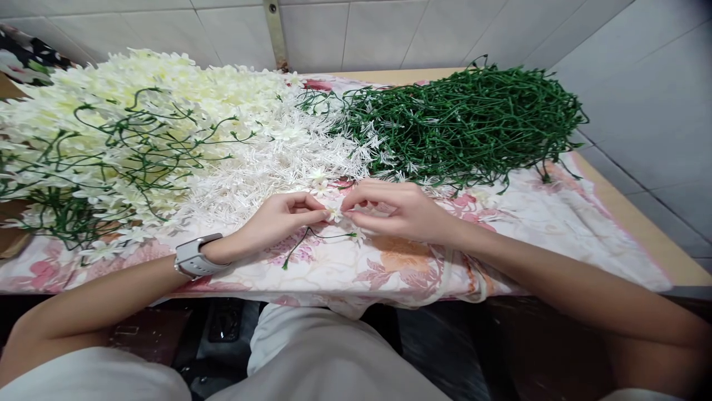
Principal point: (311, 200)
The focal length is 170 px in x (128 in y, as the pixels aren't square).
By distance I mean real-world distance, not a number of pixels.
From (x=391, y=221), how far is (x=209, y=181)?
0.232 metres

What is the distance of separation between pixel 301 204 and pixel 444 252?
0.625 ft

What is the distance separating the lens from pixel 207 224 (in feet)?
0.797

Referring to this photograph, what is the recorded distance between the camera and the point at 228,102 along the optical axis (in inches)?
11.43

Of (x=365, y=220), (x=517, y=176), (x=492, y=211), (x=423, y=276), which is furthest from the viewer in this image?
(x=517, y=176)

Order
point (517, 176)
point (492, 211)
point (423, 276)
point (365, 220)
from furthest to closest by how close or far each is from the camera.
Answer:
point (517, 176) → point (492, 211) → point (423, 276) → point (365, 220)

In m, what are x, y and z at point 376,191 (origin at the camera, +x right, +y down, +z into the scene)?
(0.059, -0.011, 0.159)

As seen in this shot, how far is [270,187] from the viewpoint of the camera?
9.58 inches

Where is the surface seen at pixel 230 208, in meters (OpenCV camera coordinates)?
(-0.110, 0.014, 0.237)

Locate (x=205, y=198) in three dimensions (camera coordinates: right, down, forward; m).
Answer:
(-0.142, -0.003, 0.235)

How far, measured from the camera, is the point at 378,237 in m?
0.223

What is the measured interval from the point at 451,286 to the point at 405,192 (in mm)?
162

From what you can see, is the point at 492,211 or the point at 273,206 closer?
the point at 273,206

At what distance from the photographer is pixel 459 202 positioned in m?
0.242

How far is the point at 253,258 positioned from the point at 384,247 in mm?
165

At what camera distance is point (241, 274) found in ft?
0.692

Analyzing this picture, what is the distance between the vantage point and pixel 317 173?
239 millimetres

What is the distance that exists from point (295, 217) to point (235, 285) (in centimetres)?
13.2

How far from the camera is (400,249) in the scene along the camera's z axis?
216 mm

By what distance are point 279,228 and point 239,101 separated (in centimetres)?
29.9

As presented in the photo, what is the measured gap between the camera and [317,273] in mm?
206

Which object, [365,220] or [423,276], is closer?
[365,220]

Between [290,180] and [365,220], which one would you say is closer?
[365,220]
